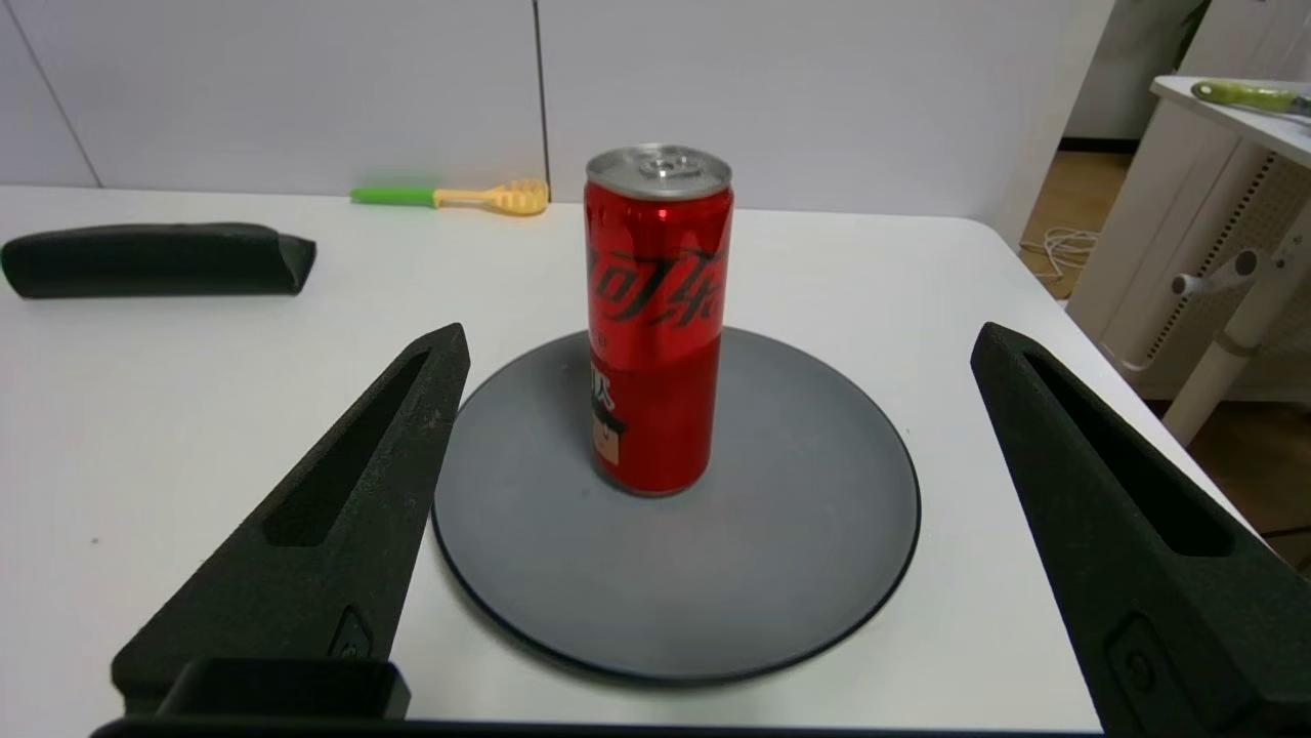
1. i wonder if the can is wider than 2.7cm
yes
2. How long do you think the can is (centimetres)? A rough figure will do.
15cm
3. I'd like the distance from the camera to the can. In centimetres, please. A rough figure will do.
22cm
